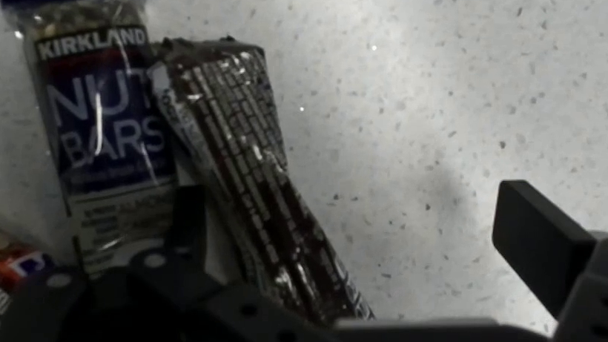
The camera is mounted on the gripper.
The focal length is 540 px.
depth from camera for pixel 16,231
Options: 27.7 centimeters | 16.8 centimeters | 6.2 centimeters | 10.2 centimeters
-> 16.8 centimeters
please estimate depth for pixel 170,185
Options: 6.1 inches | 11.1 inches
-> 6.1 inches
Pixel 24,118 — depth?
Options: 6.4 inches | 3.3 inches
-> 6.4 inches
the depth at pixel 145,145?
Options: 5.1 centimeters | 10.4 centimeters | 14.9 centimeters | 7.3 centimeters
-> 14.9 centimeters
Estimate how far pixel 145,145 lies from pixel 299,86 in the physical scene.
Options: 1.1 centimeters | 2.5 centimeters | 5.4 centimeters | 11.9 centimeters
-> 5.4 centimeters
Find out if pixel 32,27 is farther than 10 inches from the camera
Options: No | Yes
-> No
